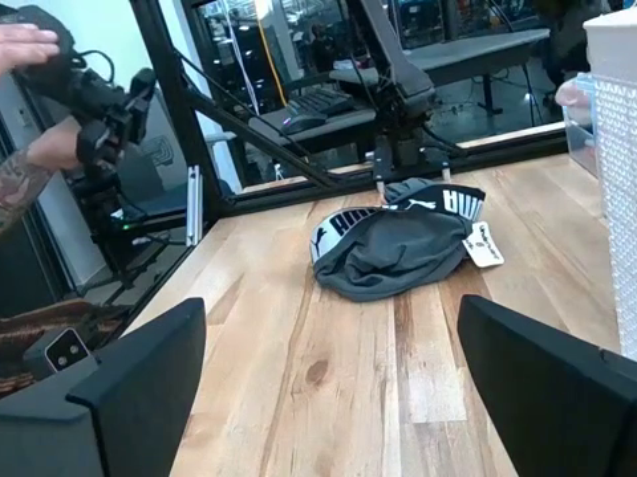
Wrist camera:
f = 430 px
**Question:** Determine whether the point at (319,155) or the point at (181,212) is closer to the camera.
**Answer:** point at (181,212)

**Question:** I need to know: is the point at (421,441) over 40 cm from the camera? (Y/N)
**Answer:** N

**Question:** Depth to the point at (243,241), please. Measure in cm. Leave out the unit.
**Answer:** 68.4

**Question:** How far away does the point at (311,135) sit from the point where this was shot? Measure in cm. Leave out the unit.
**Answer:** 111.0

